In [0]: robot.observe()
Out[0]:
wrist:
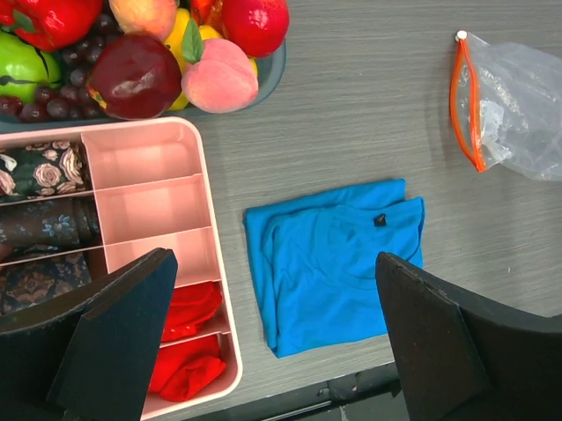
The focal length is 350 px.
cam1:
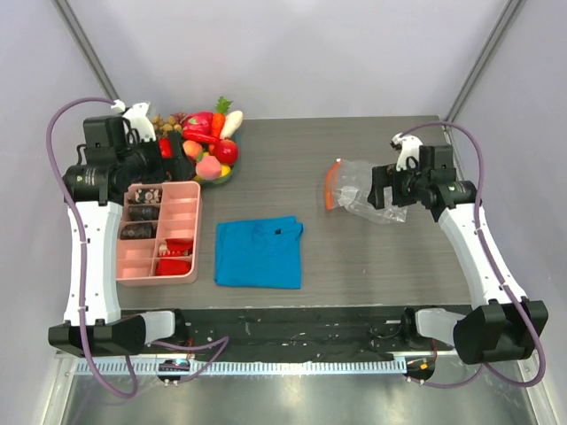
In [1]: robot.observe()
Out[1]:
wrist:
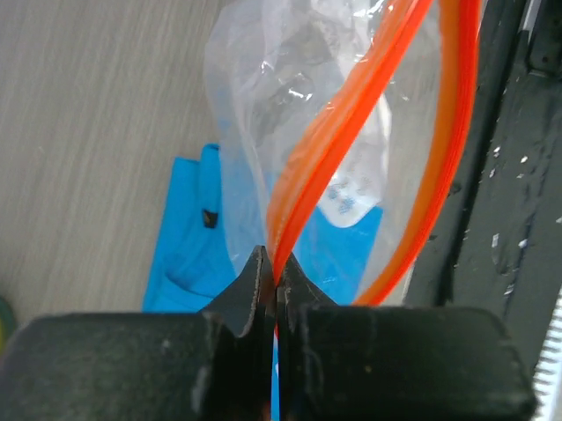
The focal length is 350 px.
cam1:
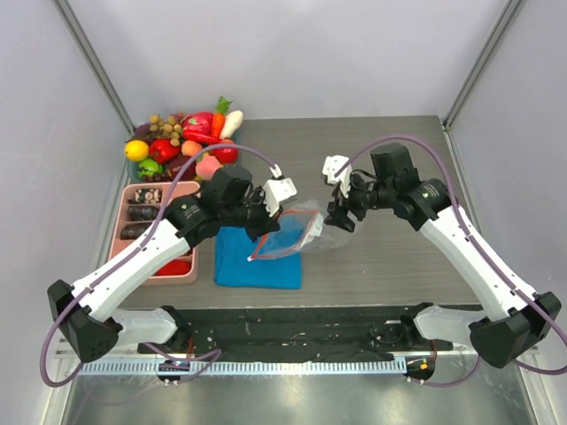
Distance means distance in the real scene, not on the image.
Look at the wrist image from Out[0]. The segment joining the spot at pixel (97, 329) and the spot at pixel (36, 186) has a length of 32 cm.
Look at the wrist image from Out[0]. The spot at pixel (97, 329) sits 9 cm from the camera.
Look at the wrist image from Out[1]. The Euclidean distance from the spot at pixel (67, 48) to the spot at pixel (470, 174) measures 48 cm.
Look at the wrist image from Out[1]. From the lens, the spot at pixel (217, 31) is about 38 cm away.
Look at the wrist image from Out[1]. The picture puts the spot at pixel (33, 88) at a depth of 40 cm.
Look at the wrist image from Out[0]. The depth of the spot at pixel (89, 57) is 36 cm.
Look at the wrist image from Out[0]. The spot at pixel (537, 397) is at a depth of 6 cm.
